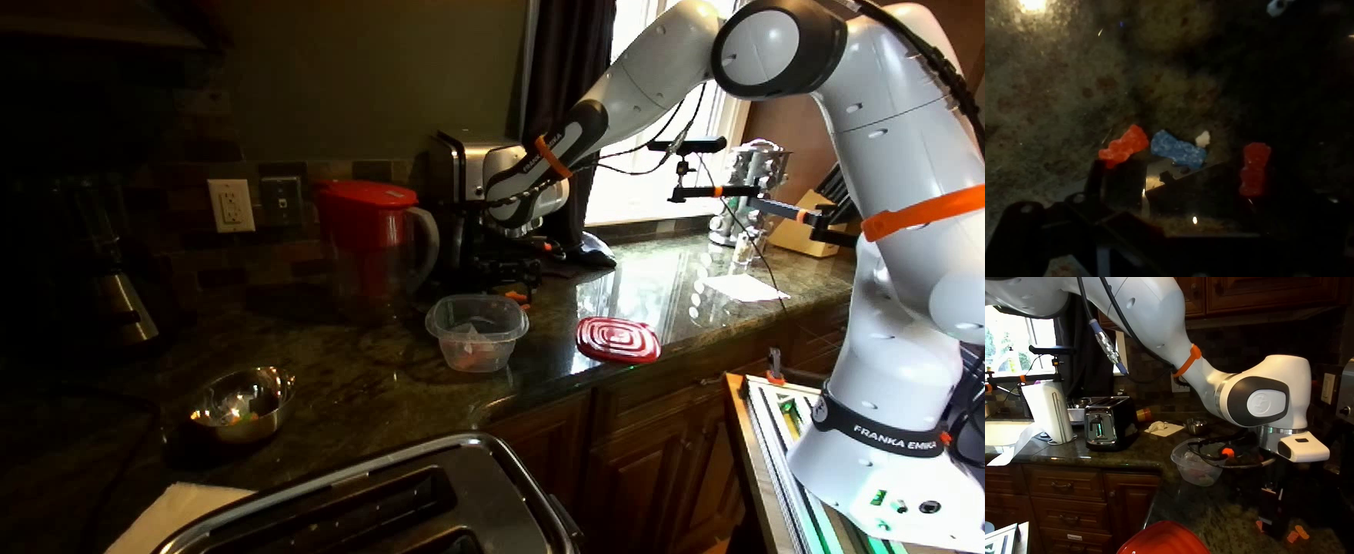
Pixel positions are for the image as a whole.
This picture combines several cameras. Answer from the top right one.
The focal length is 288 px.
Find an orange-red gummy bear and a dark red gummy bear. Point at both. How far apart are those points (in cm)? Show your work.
Orange-red gummy bear: at (1126, 144), depth ≈ 15.4 cm
Dark red gummy bear: at (1255, 169), depth ≈ 15.3 cm
Gap in the image plane ≈ 7.0 cm
Depth gap = 15.4 - 15.3 = 0.1 cm
Straight-line distance = √(gap in the image plane² + depth gap²) = √(7.0² + 0.1²) = 7.0 cm
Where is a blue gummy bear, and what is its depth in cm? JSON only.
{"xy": [1177, 148], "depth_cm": 15.6}
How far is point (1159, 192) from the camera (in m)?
0.169
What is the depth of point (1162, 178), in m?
0.166
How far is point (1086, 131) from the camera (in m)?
0.159
